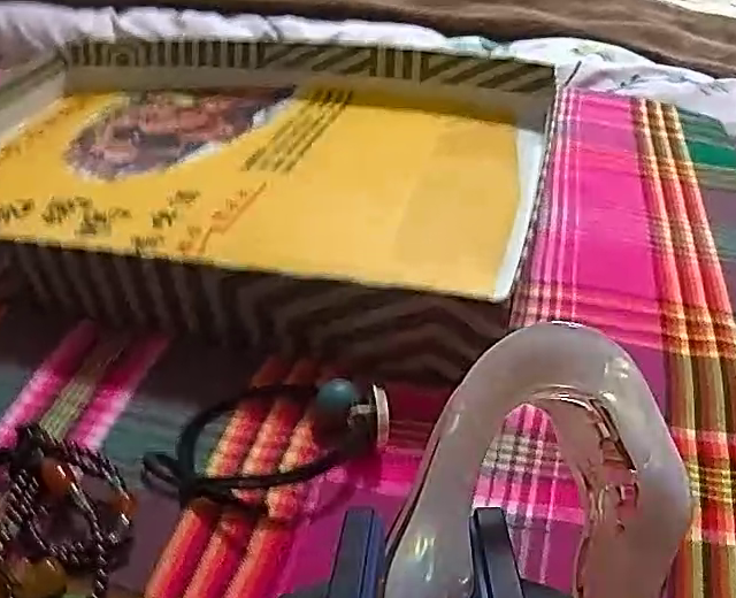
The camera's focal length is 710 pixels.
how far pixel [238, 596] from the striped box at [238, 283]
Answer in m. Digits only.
0.094

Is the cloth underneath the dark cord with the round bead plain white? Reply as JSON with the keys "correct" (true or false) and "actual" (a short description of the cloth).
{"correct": false, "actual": "multicoloured plaid cloth with pink and orange"}

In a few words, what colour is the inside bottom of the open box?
Yellow

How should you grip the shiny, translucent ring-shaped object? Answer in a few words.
Gently, without squeezing hard

